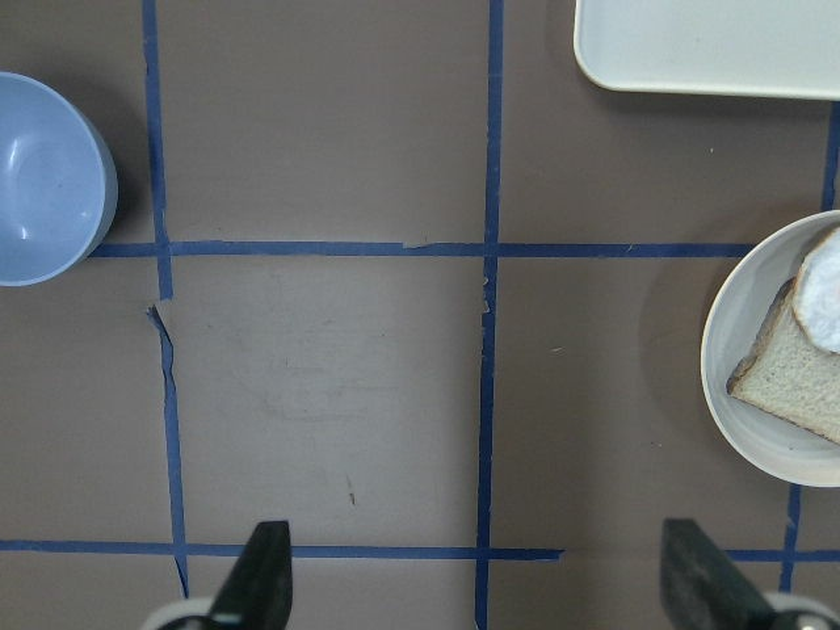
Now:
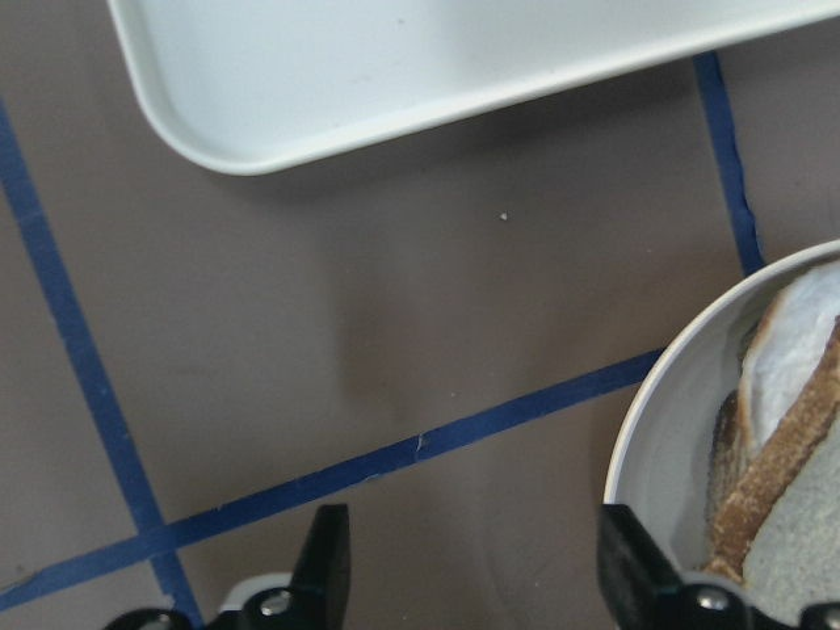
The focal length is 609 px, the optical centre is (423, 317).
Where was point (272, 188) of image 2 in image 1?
[609, 99]
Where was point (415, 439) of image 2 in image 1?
[628, 245]
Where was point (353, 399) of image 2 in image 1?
[607, 214]
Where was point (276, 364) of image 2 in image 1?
[578, 184]
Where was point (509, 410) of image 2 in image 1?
[679, 247]
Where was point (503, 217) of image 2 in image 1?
[711, 150]
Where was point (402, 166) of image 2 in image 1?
[673, 109]
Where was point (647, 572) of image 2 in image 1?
on the gripper
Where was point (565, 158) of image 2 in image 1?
[752, 132]
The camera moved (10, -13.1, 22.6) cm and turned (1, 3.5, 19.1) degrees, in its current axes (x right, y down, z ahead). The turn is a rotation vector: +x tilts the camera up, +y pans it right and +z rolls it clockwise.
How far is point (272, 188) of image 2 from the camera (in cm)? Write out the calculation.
Same point in image 1: (609, 99)
Lens distortion: small
Without the rotation = (609, 99) rotated by (-1, -3.5, -19.1) degrees = (491, 72)
Shift in x = 491 - 272 = 219 px
Pixels from centre = 491 - 423 = 68 px
Depth = (focal length * move right - pixels from centre * move ahead) / shift = (609 * 10 - 68 * 22.6) / 219 = (6090 - 1536.8) / 219 = 4553.2 / 219 = 20.8 cm
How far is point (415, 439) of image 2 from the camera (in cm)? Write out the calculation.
Same point in image 1: (628, 245)
Lens distortion: small
Without the rotation = (628, 245) rotated by (-1, -3.5, -19.1) degrees = (555, 201)
Shift in y = 201 - 439 = -238 px
Pixels from centre = 201 - 317 = -116 px
Depth = (focal length * move down - pixels from centre * move ahead) / shift = (609 * (-13.1) - (-116) * 22.6) / (-238) = (-7977.9 - (-2621.6)) / (-238) = -5356.3 / (-238) = 22.5 cm
